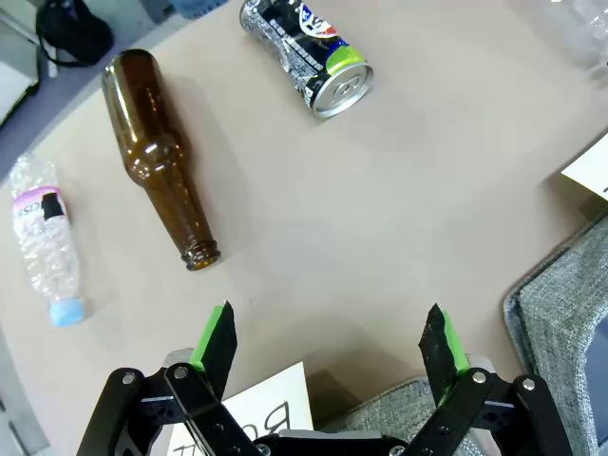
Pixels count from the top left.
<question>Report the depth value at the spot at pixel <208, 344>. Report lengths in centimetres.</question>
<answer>11.0cm.</answer>
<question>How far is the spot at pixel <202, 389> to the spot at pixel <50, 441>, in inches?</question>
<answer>13.0in.</answer>
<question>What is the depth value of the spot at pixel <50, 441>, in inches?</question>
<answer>9.4in.</answer>
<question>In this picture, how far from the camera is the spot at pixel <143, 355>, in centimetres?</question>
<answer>23.3cm.</answer>
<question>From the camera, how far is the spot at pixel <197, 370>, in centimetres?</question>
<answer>9.8cm.</answer>
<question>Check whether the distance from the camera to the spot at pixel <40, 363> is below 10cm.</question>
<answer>No.</answer>
